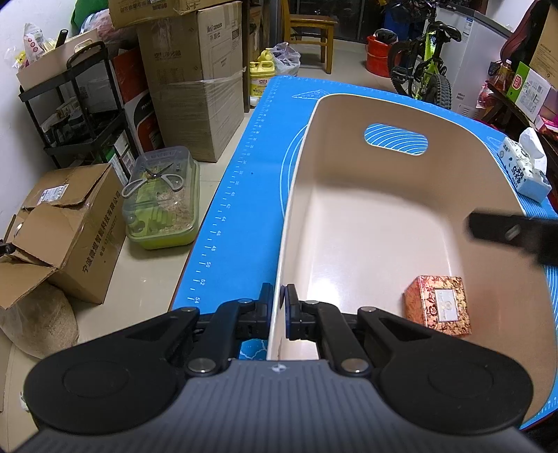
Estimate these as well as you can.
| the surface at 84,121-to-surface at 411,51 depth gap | 42.3cm. |
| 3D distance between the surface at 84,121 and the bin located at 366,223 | 92.7cm. |
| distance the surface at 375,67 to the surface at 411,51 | 76.4cm. |
